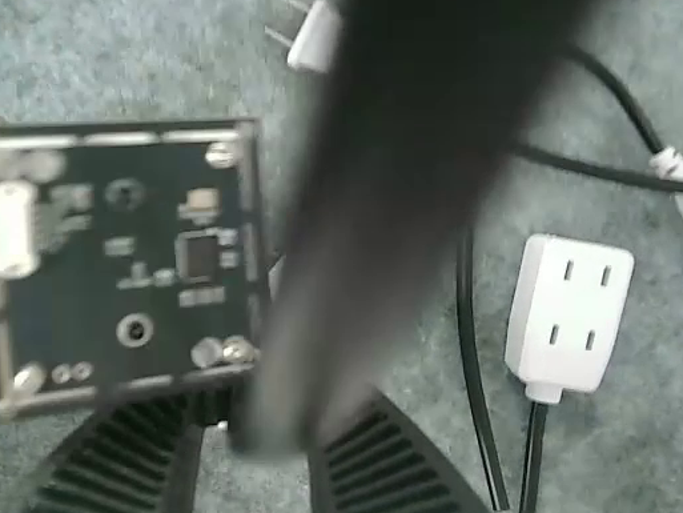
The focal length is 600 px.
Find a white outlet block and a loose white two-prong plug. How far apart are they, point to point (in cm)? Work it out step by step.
White outlet block: at (566, 312), depth ≈ 19.6 cm
Loose white two-prong plug: at (312, 32), depth ≈ 20.1 cm
Offset in the image plane ≈ 12.5 cm
Depth offset = 20.1 - 19.6 = 0.5 cm
Straight-line distance = sqrt(offset in the image plane^2 + depth offset^2) = sqrt(12.5^2 + 0.5^2) = 12.5 cm
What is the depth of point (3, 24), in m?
0.214
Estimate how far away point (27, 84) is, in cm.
21.4
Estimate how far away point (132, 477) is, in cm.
8.7
